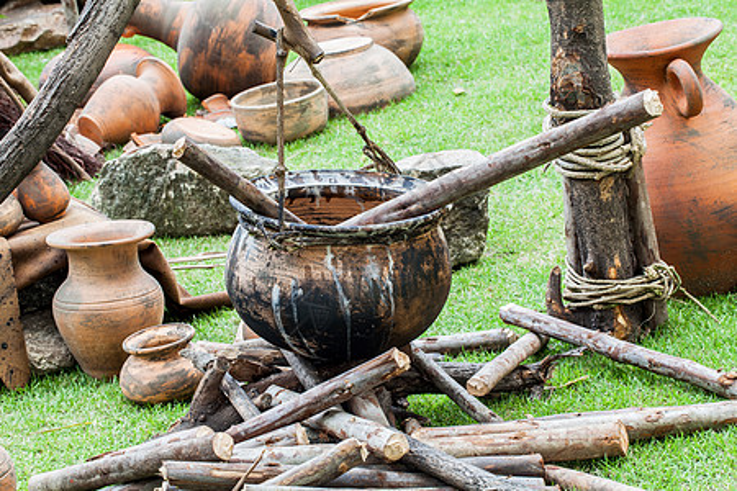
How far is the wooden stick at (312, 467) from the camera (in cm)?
552.3
